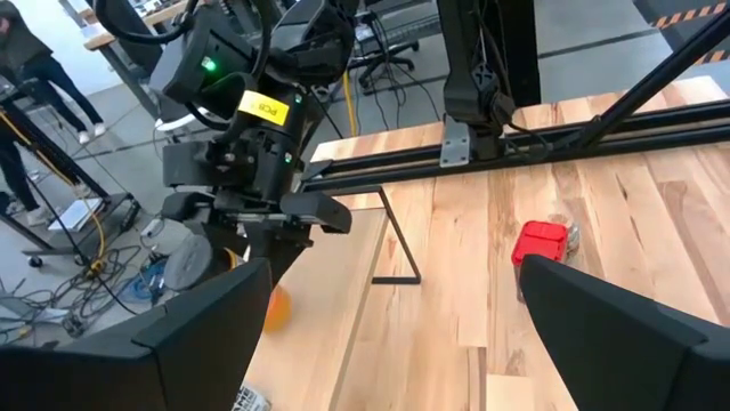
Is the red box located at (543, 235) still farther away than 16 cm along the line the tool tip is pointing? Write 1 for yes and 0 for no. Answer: 1
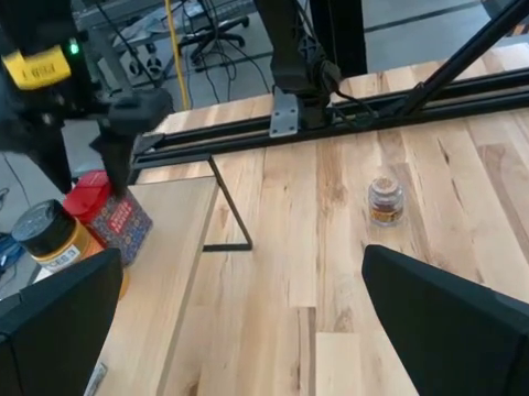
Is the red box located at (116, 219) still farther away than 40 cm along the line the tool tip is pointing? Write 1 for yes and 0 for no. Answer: 0
